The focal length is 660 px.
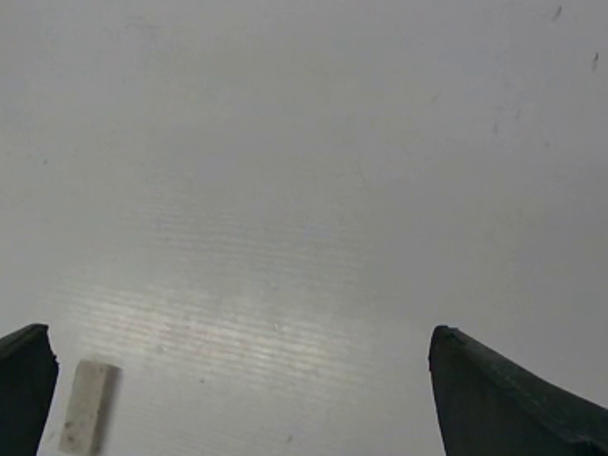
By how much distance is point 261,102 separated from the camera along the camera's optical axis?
0.408m

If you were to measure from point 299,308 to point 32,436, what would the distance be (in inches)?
9.41

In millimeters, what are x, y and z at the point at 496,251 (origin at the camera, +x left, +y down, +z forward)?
(-101, 13, 351)

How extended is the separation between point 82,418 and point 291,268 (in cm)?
14.8

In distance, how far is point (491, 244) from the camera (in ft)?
1.158

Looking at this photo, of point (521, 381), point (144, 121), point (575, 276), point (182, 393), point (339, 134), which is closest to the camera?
point (521, 381)

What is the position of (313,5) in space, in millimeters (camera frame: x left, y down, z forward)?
(-5, -140, 421)

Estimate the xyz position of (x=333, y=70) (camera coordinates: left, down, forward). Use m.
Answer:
(-0.017, -0.095, 0.404)

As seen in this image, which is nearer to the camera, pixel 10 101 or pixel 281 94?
pixel 281 94

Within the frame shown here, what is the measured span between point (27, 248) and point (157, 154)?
0.346ft

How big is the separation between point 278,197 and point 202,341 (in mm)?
94

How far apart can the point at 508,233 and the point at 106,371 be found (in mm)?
238

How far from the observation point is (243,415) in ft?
1.164

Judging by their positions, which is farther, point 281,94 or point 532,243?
point 281,94

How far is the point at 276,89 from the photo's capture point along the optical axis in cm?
40.9

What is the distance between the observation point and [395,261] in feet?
1.185

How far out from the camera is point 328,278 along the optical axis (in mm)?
367

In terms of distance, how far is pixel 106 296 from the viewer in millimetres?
394

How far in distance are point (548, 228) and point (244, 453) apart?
20.1cm

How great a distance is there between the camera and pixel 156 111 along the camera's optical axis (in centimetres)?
42.4

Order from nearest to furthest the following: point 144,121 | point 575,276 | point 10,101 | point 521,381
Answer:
point 521,381
point 575,276
point 144,121
point 10,101

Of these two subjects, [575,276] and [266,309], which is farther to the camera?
[266,309]

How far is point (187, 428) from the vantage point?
0.359 meters
